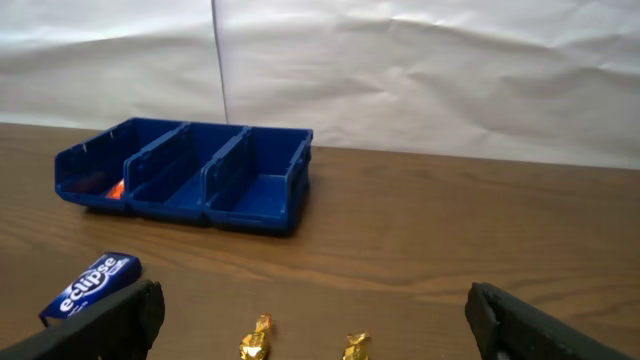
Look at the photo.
Q1. Need to know the nearer one: the blue candy at (91, 285) or the white backdrop at (420, 70).
A1. blue candy

Q2. Give me the range from the camera to pixel (219, 30). Answer in centimetres. Number only.
A2. 52.5

Q3. how far apart the blue candy at (91, 285) and pixel (156, 346)
Answer in centimetres. Number only.
A3. 8.0

Q4. Is pixel (346, 112) in excess of 30 cm from the lens? Write 1 for yes and 0 for no.
A4. 1

Q5. As seen in the photo, which lies farther from the camera: pixel (222, 112) or pixel (602, 221)?
A5. pixel (222, 112)

Q6. Estimate the distance between the camera and pixel (156, 346). Answer in centimetres. Number only.
A6. 26.9

Q7. Depth of pixel (413, 161) minus depth of pixel (482, 15)? Answer in centimetres. Number only.
A7. 10.8

